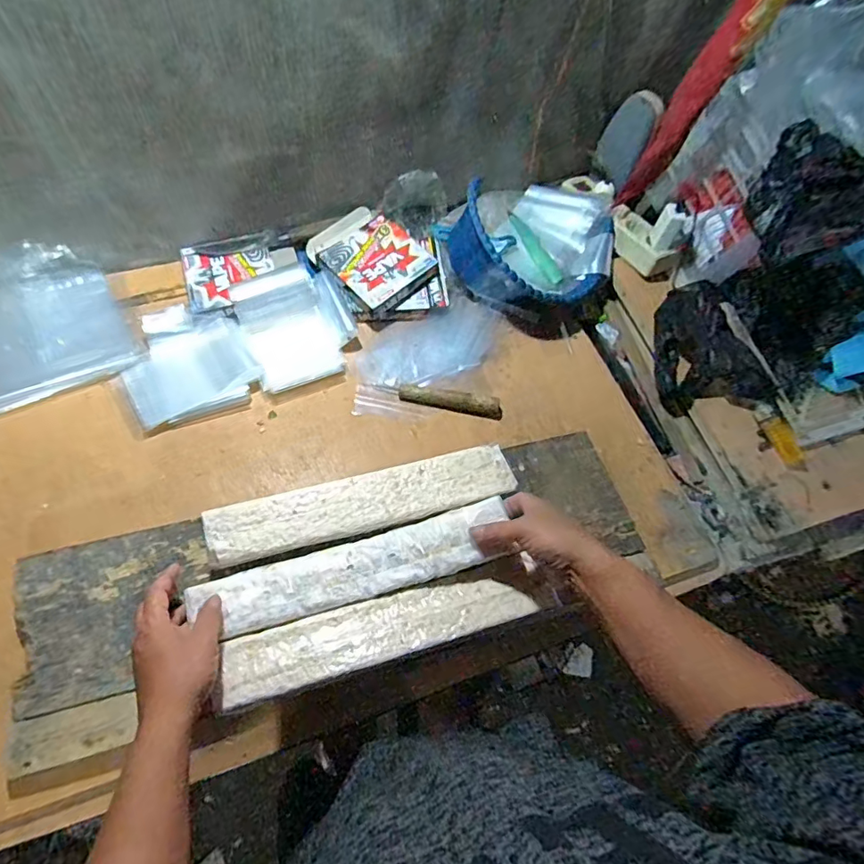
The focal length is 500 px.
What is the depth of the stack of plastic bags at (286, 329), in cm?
76.6
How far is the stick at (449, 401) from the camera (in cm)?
73.7
